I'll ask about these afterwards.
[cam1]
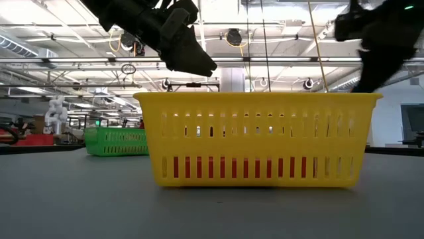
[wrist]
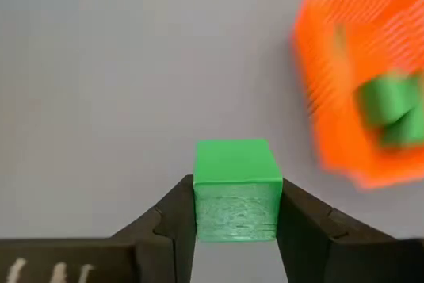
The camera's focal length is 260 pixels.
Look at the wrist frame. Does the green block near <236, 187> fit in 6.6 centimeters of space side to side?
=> Yes
